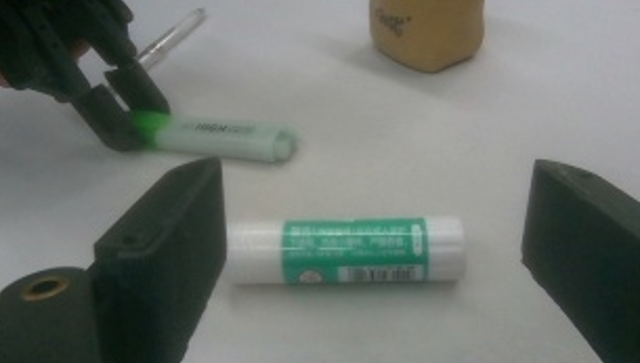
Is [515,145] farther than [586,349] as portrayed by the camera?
Yes

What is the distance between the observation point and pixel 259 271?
0.606 feet

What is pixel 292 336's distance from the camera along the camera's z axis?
18.2 centimetres

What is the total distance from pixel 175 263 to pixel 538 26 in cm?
37.2

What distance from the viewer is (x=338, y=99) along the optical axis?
0.302m

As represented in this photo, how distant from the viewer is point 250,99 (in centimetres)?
31.1

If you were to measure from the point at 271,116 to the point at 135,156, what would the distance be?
0.283ft

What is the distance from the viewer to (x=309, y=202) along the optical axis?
0.234 m

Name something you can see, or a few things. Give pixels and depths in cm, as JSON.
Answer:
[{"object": "glue stick", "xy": [347, 250], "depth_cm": 18.0}]

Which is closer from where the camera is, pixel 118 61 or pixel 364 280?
pixel 364 280

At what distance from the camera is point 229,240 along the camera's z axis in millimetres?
187

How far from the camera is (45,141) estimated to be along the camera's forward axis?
296mm

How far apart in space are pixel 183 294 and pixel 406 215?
0.158 m

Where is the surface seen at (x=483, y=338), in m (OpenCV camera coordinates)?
(0.062, 0.059, 0.173)

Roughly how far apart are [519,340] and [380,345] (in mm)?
52

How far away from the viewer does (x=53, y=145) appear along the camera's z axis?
29.1cm

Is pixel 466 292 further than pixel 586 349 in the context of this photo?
Yes

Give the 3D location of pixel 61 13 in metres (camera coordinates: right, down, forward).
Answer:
(-0.145, -0.094, 0.253)
